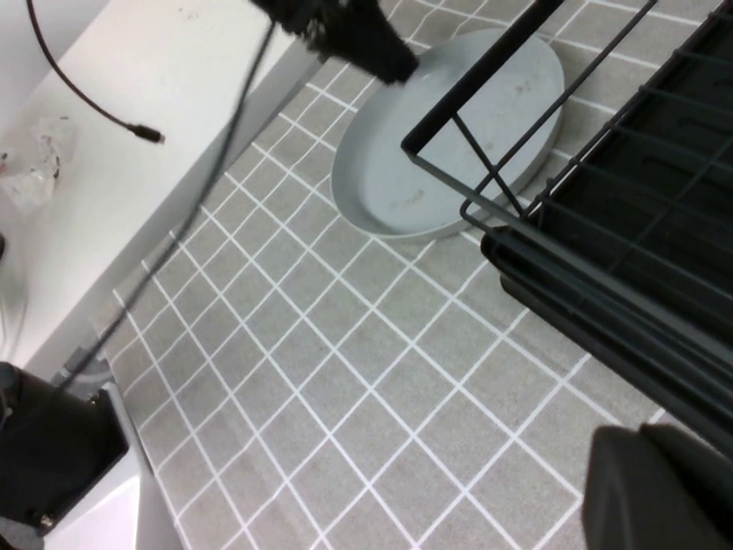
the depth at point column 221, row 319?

56.5 cm

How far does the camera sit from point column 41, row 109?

98.7 cm

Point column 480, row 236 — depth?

46.3 cm

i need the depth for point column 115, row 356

62.0 cm

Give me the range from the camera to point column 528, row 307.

40.5 cm

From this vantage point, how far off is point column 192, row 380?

54.5 cm

